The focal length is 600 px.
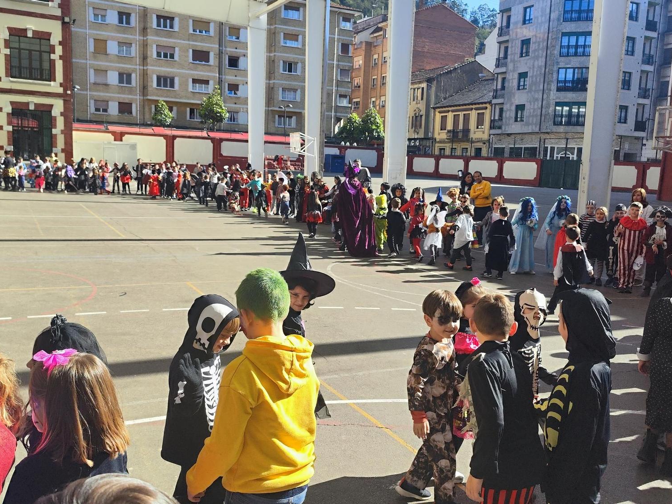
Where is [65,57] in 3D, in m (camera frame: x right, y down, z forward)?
(-17.12, -12.34, 38.39)

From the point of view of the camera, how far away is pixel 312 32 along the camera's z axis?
25099 millimetres

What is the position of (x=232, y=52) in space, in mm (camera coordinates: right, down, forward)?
(-10719, -20616, 62613)

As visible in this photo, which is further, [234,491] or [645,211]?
[645,211]

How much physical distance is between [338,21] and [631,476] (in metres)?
67.8

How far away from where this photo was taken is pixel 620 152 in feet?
180

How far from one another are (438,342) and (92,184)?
31878 millimetres

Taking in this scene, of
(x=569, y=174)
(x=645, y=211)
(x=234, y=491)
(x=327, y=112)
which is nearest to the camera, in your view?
(x=234, y=491)

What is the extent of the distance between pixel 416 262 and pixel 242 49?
53.5 metres

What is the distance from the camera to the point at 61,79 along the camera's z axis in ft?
127

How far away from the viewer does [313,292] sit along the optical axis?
4544 millimetres

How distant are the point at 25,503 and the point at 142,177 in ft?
107

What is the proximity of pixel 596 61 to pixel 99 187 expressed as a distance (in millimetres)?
26302

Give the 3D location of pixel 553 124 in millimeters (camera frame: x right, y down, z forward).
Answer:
(19902, -11653, 55129)

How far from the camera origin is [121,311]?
30.3ft

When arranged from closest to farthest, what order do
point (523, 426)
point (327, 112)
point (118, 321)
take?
point (523, 426)
point (118, 321)
point (327, 112)

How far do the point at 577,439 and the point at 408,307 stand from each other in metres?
6.75

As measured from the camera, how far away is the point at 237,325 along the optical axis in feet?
12.1

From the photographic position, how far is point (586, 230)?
521 inches

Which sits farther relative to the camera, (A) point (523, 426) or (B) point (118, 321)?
(B) point (118, 321)

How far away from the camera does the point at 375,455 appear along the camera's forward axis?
509 centimetres

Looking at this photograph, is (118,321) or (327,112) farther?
(327,112)

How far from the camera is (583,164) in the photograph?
15.2 metres
